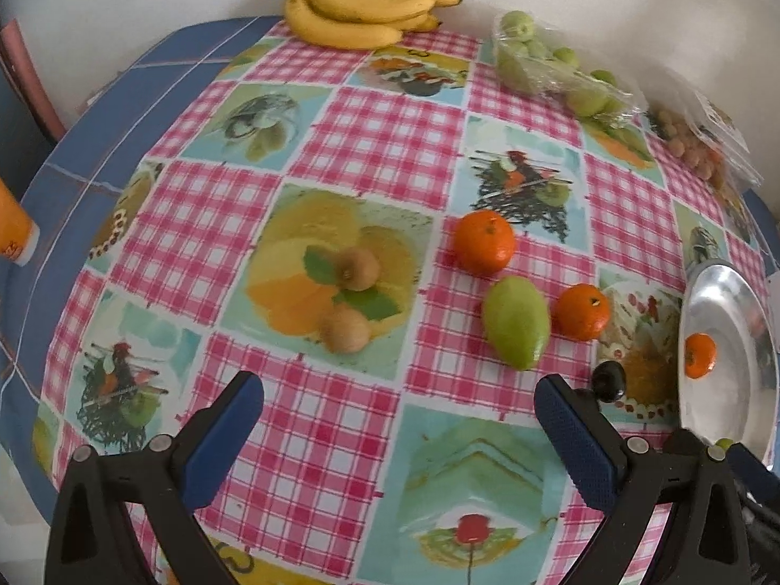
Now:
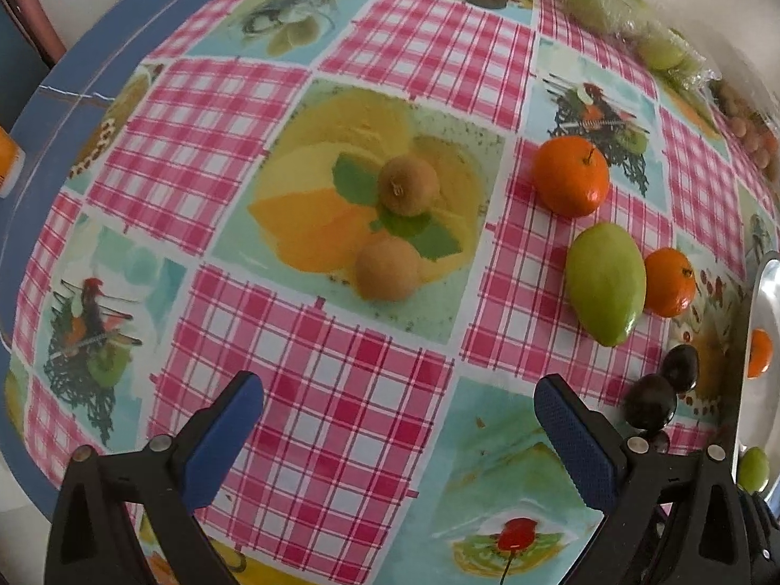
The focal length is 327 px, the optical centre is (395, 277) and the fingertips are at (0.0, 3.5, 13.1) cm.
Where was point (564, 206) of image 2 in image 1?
[476, 269]
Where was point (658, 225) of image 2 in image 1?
[577, 265]
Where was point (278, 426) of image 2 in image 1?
[275, 447]
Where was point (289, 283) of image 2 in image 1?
[278, 344]
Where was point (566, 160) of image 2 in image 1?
[473, 232]
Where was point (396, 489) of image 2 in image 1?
[365, 491]
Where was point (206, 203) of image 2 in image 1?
[212, 287]
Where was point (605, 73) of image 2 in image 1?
[529, 136]
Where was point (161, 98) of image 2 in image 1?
[165, 195]
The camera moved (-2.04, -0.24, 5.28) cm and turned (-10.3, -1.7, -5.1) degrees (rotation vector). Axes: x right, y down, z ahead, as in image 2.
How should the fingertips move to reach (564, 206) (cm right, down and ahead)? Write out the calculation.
Same point in image 1: (476, 269)
Lens distortion: too large to triangulate
Depth by eye ≈ 13.1 cm
Right of the camera ≈ 7.6 cm
Down from the camera ≈ -3.2 cm
Offset = (right, down, depth) - fingertips = (7.6, -3.2, 13.1) - (0.0, 3.5, 13.1) = (7.6, -6.7, 0.0) cm
Between the fingers? no
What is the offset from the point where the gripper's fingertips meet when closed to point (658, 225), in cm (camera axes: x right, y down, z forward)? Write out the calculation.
Same point in image 1: (577, 265)
Lens distortion: too large to triangulate
Depth by eye ≈ 15.2 cm
Right of the camera ≈ 16.2 cm
Down from the camera ≈ -3.2 cm
Offset = (right, down, depth) - fingertips = (16.2, -3.2, 15.2) - (0.0, 3.5, 13.1) = (16.2, -6.7, 2.1) cm
Between the fingers? no
